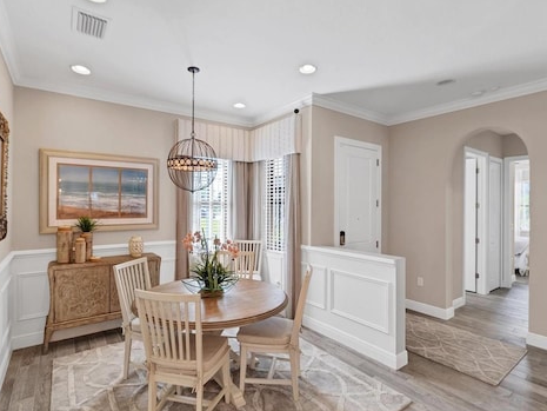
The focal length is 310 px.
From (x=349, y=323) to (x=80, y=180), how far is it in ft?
11.2

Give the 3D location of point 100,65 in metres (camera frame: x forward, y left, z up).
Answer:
(2.94, 1.68, 1.36)

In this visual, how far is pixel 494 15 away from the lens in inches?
88.0

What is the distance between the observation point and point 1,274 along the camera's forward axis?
8.46ft

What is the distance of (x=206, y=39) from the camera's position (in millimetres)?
2495

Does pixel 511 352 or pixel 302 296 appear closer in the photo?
pixel 302 296

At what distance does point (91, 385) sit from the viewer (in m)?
2.56

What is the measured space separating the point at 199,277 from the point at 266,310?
0.73 m

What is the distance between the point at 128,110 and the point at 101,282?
2.09 m

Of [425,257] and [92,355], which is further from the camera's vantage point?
[425,257]

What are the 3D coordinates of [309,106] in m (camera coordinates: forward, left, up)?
(3.83, -0.44, 1.22)

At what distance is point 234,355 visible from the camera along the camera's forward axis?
3.13 metres

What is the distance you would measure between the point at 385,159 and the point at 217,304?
140 inches

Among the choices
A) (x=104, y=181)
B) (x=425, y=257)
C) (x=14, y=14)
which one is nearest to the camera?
(x=14, y=14)

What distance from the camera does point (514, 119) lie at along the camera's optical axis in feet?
12.0

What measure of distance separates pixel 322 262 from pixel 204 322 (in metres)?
1.99

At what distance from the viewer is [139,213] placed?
388 centimetres

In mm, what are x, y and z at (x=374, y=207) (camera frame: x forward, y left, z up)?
(4653, -1494, -31)

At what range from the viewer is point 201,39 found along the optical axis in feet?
8.18

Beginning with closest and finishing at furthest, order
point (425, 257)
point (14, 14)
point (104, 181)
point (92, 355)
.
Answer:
point (14, 14)
point (92, 355)
point (104, 181)
point (425, 257)

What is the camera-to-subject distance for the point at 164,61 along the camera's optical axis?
2.87 metres

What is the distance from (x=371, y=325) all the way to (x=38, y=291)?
11.6 feet
